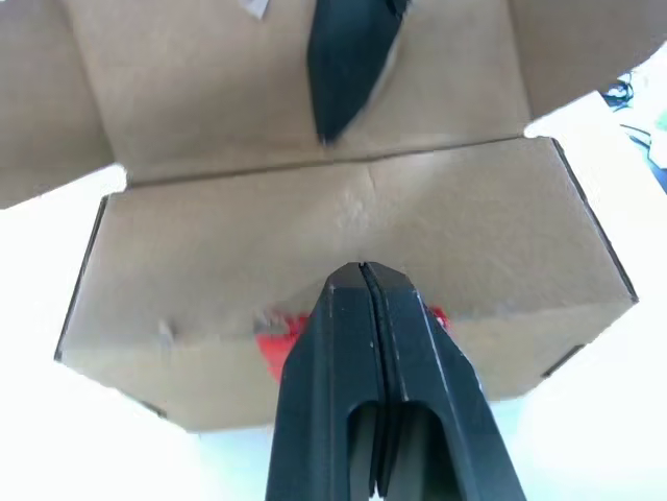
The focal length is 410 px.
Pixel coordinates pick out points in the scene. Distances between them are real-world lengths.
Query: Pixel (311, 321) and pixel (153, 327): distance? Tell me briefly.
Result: Estimated: 4.8 centimeters.
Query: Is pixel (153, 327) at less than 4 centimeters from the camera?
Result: no
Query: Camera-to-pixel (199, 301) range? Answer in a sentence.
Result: It's 10.3 centimeters away.
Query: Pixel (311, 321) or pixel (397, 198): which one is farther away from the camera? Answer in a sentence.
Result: The more distant is pixel (397, 198).
